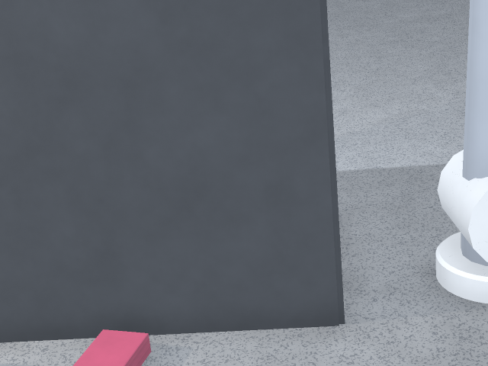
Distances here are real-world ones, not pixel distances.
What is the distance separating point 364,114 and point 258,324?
788mm

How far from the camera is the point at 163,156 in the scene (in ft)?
2.809

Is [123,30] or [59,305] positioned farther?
[59,305]

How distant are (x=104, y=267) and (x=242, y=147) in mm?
205

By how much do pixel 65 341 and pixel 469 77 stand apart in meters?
0.529

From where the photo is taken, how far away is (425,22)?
2379 mm

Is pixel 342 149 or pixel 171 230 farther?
pixel 342 149

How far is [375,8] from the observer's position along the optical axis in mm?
2660

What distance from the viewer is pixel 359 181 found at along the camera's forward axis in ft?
4.274

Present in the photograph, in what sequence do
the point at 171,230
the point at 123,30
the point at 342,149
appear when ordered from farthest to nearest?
the point at 342,149 > the point at 171,230 > the point at 123,30

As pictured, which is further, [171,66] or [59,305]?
[59,305]

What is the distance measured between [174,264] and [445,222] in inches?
16.62

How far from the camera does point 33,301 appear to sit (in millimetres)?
928

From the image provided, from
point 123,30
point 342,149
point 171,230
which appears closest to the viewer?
point 123,30

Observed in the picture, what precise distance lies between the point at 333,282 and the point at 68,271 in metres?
0.287

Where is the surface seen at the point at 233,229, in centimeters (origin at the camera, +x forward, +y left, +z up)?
(88.2, 1.1, -4.9)

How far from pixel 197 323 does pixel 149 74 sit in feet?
0.931

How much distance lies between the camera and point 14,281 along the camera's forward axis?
920 millimetres

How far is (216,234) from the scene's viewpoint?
88.5 cm

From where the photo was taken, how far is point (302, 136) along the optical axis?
84.0 cm

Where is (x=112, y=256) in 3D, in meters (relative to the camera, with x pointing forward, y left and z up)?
(0.902, 0.141, -0.079)

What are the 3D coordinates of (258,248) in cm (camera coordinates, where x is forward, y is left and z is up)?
(88.8, -1.6, -6.9)

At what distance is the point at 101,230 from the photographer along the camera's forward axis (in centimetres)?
89.1
